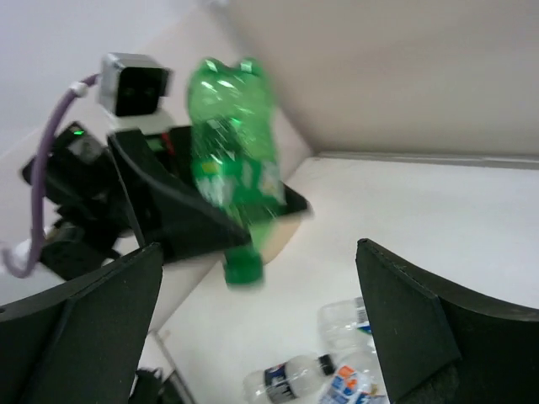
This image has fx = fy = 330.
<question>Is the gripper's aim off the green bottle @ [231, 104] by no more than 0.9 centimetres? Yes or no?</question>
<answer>No.</answer>
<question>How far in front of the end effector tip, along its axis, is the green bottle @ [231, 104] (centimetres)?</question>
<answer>Estimated 10.7 centimetres.</answer>
